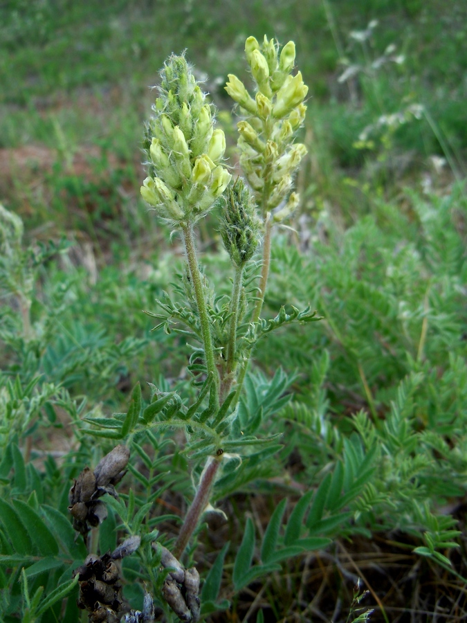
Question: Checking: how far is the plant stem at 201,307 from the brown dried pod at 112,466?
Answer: 2.5 in

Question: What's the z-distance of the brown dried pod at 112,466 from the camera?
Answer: 10.1 in

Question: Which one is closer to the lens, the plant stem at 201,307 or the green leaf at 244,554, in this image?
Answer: the plant stem

